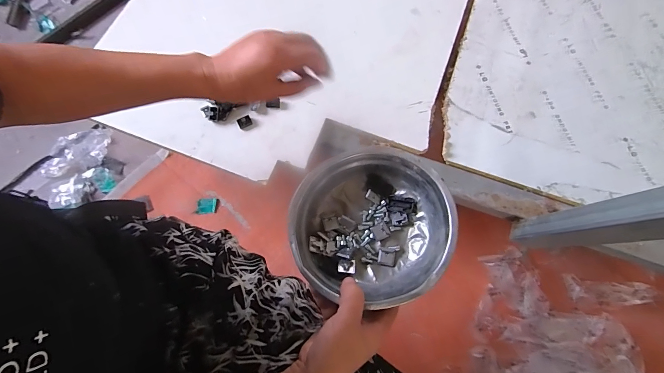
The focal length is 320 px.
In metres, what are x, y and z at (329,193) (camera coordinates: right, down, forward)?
(-0.003, 0.009, 0.419)

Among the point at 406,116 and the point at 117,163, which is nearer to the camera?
the point at 406,116

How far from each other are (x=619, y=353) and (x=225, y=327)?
0.822 m

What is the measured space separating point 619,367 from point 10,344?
3.163 ft

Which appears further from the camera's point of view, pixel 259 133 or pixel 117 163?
pixel 117 163

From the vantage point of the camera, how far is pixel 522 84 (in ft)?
2.333

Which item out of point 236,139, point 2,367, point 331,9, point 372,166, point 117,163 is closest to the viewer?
point 2,367

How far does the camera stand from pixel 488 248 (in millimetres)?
827

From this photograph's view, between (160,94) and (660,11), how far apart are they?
1.090m

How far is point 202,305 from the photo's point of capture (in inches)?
15.18

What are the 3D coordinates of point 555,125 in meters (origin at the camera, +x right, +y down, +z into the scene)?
(0.466, -0.127, 0.678)

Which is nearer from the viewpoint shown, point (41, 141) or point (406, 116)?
point (406, 116)

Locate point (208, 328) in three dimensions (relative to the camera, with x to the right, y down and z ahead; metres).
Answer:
(-0.143, 0.165, 0.377)

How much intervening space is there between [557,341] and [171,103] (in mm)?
959

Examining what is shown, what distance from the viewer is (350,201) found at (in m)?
0.423

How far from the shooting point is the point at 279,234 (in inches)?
32.91

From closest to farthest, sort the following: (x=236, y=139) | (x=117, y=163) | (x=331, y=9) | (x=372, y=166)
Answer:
(x=372, y=166) < (x=236, y=139) < (x=331, y=9) < (x=117, y=163)

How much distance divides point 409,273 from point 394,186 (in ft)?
0.354

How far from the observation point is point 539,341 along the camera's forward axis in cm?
71.1

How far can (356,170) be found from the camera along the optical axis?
413mm

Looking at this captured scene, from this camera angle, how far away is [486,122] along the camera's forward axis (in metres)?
0.680

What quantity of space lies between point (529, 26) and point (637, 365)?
30.63 inches

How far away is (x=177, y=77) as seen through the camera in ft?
1.119
